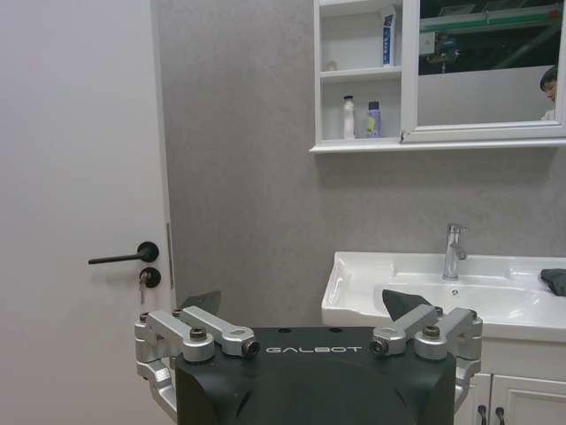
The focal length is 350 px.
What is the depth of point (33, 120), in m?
0.764
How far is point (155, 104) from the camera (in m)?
0.777
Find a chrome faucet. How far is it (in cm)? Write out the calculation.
Position in the image: (455, 251)
Edges: (453, 279), (458, 224)
Apparent size = √((458 − 453)² + (279 − 224)²) = 55 px
True size ≈ 18.6 cm
Depth = focal length × true size ÷ apparent size = 350 × 18.6 ÷ 55 = 118.4 cm
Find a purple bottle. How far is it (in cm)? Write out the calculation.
Position in the image: (374, 114)
Edges: (374, 101), (374, 137)
Apparent size = 137 − 101 = 36 px
True size ≈ 11.7 cm
Depth = focal length × true size ÷ apparent size = 350 × 11.7 ÷ 36 = 113.7 cm
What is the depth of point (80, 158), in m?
0.784
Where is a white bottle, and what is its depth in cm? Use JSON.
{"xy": [348, 99], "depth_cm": 115.1}
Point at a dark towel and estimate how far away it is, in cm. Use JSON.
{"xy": [554, 276], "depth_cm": 103.2}
